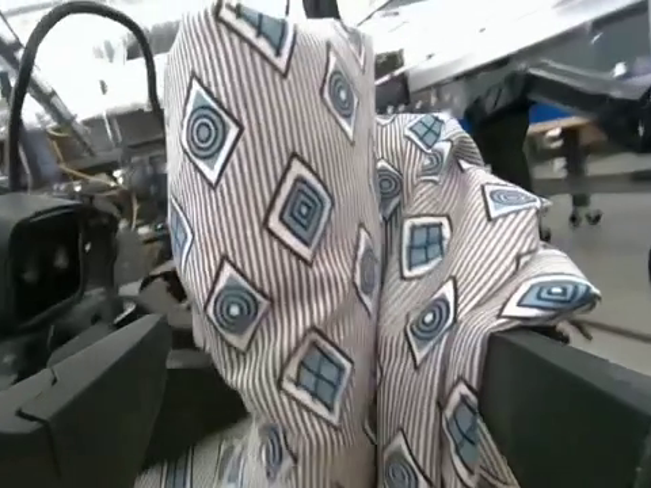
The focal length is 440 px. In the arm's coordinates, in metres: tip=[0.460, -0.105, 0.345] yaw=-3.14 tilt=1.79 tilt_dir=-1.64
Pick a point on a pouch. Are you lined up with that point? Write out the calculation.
Pouch: pixel (296, 271)
Where the gripper would land if lowered vertically: (312, 324)
Gap right in the picture ~ 0.000 m
Gap up in the picture ~ -0.007 m (as if seen from straight overhead; perspective puts the point's pixel above the landing spot)
Picture right, in the arm's axes = (cos(yaw), sin(yaw)) = (cos(-3.14), sin(-3.14)) = (-1.000, -0.002)
Picture up, in the arm's axes = (-sin(yaw), cos(yaw)) = (0.002, -1.000)
Move = gap right * picture right + gap up * picture up = 0.000 * (-1.000, -0.002) + (-0.007) * (0.002, -1.000) = (0.000, 0.007) m
Target = tip + move = (0.460, -0.105) + (0.000, 0.007) = (0.460, -0.098) m
Distance to move = sqrt(0.000**2 + 0.007**2) = 0.007 m
Lined up (within 0.02 m)? 0.007 < 0.02, so yes
